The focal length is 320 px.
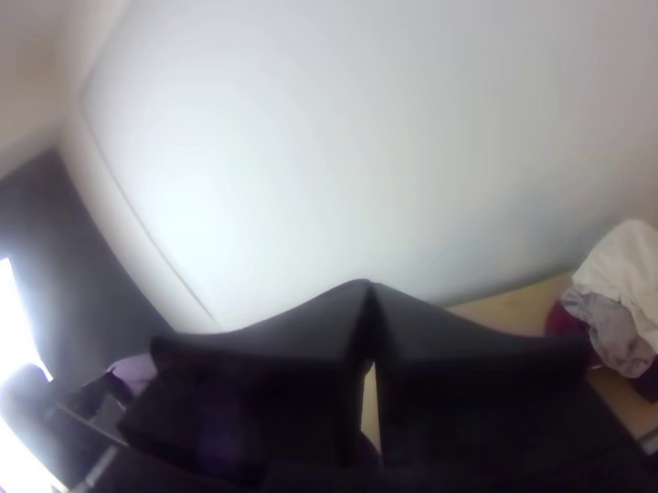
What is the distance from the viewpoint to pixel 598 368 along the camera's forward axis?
1.136 ft

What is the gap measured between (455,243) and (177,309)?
141.8cm

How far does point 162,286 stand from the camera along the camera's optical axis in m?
1.45

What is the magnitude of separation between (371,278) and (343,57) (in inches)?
23.32

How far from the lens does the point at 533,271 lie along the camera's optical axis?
0.70 metres

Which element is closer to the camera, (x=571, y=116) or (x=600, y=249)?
(x=600, y=249)

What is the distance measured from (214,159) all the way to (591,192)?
99.8cm

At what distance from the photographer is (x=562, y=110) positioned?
1.516 ft

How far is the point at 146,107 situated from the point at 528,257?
1.22 meters

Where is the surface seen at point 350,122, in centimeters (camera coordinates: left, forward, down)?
(-4.3, 64.6, -26.9)

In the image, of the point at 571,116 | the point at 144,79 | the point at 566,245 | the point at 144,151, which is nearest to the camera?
the point at 571,116

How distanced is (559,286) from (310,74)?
71.3 cm

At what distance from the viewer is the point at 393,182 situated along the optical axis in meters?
0.70

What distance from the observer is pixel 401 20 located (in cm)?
47.5

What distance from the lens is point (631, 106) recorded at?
0.38 m

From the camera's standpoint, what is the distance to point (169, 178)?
3.149 feet

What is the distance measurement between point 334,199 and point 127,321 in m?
1.57

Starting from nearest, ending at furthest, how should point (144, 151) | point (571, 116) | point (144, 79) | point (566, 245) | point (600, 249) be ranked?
1. point (600, 249)
2. point (571, 116)
3. point (566, 245)
4. point (144, 79)
5. point (144, 151)

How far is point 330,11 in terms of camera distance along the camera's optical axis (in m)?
0.51

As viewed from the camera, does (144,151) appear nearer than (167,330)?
Yes

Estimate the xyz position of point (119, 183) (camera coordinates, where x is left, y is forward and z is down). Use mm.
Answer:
(920, 1118, -232)

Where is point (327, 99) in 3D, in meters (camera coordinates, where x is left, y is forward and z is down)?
(0.010, 0.630, -0.319)
